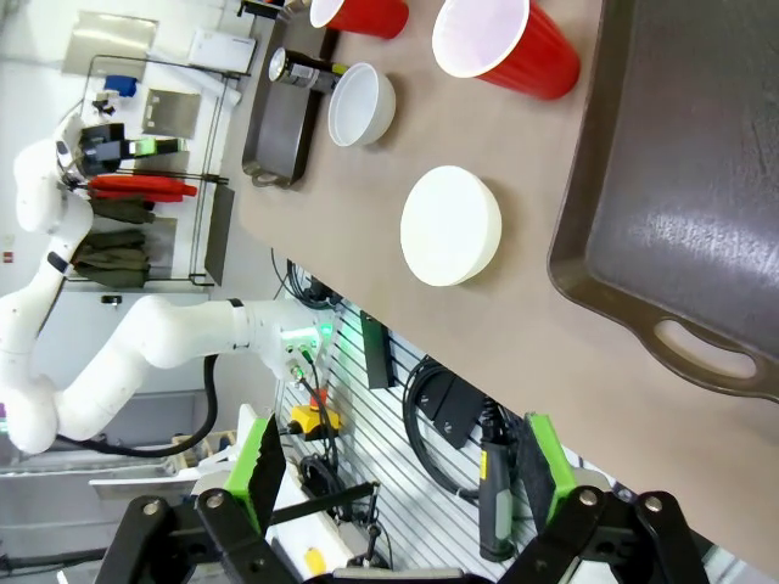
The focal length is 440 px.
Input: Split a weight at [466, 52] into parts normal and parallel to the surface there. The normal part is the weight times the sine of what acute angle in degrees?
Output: 27
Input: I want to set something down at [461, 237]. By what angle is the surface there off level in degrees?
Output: 2
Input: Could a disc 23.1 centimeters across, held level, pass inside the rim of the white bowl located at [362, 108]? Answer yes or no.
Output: No.
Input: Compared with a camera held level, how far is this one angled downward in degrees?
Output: 39
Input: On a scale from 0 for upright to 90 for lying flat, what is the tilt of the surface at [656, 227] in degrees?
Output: 89
